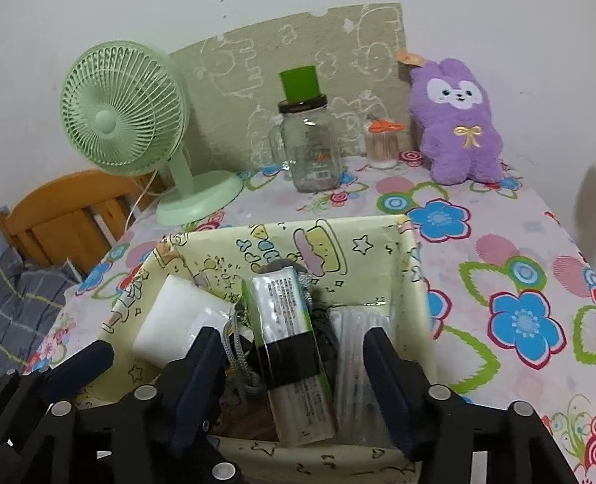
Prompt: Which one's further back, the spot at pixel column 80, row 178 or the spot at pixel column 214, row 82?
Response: the spot at pixel column 80, row 178

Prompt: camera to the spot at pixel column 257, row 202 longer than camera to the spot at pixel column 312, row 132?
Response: yes

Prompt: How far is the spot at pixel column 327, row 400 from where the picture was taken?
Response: 102 mm

